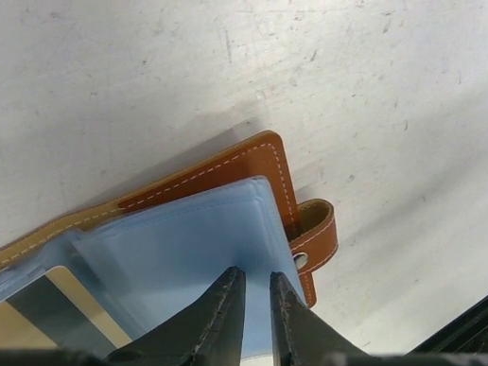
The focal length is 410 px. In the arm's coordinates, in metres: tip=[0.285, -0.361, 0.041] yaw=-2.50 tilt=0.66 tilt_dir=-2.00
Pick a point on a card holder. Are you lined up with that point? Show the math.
Card holder: at (253, 158)
Going straight down, the gripper lands at: (256, 278)
Offset right in the picture: about 0.009 m
Offset up in the picture: about 0.039 m
Picture right, in the arm's axes = (cos(yaw), sin(yaw)) = (cos(-2.50), sin(-2.50)) = (-0.801, -0.598)
Picture up, in the arm's axes = (-sin(yaw), cos(yaw)) = (0.598, -0.801)
Move = offset right * picture right + offset up * picture up = 0.009 * (-0.801, -0.598) + 0.039 * (0.598, -0.801) = (0.016, -0.037) m
Target = tip + move = (0.285, -0.361) + (0.016, -0.037) = (0.301, -0.398) m
Length of the move = sqrt(0.016^2 + (-0.037)^2) = 0.040 m
Lined up (within 0.02 m)? 0.040 >= 0.02, so no
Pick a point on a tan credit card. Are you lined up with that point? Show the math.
Tan credit card: at (50, 316)
Going straight down, the gripper lands at: (256, 278)
Offset right in the picture: about -0.067 m
Offset up in the picture: about 0.001 m
Picture right, in the arm's axes = (cos(yaw), sin(yaw)) = (cos(-2.50), sin(-2.50)) = (-0.801, -0.598)
Picture up, in the arm's axes = (-sin(yaw), cos(yaw)) = (0.598, -0.801)
Move = offset right * picture right + offset up * picture up = -0.067 * (-0.801, -0.598) + 0.001 * (0.598, -0.801) = (0.054, 0.039) m
Target = tip + move = (0.285, -0.361) + (0.054, 0.039) = (0.339, -0.322) m
Length of the move = sqrt(0.054^2 + 0.039^2) = 0.067 m
Lined up (within 0.02 m)? 0.067 >= 0.02, so no
